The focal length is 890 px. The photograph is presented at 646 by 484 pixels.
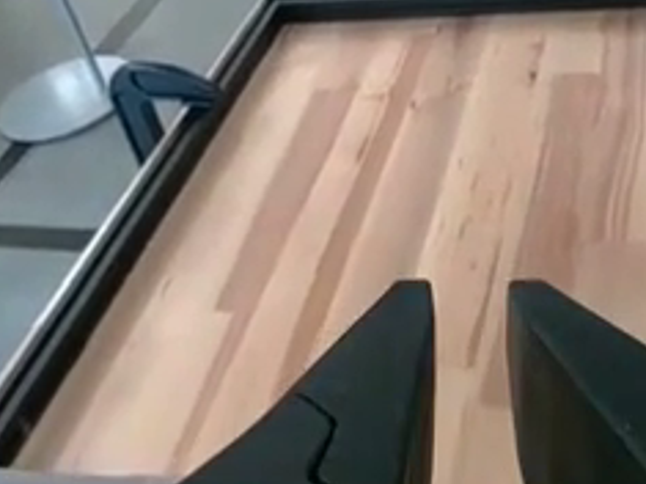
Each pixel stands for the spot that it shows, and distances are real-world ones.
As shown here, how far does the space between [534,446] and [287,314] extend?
1.419ft

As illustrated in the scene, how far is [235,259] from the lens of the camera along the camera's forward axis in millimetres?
567

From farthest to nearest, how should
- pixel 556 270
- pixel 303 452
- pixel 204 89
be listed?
1. pixel 204 89
2. pixel 556 270
3. pixel 303 452

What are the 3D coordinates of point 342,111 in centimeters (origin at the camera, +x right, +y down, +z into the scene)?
(1.5, -9.8, 65.9)

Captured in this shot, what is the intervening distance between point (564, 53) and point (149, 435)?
39.5 centimetres

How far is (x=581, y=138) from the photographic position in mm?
568

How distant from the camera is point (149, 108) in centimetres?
70.6

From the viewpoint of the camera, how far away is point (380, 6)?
0.740m

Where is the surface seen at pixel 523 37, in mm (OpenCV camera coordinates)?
(156, -159, 672)

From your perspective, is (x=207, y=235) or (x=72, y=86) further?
(x=72, y=86)

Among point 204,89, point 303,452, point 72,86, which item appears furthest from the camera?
point 72,86

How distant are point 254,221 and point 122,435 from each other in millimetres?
167

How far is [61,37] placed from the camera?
2944 mm

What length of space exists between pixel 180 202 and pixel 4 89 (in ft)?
7.751

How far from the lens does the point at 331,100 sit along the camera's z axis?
2.204 feet

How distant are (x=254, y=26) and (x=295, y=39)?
0.037 metres

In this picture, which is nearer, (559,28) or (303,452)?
(303,452)

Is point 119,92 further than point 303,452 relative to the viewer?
Yes

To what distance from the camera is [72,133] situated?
2478mm

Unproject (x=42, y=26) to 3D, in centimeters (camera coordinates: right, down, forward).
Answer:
(-94.3, -73.6, 305.0)

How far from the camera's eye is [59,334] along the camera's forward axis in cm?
53.7

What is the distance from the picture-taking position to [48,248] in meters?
2.127

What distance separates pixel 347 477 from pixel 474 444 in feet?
1.253
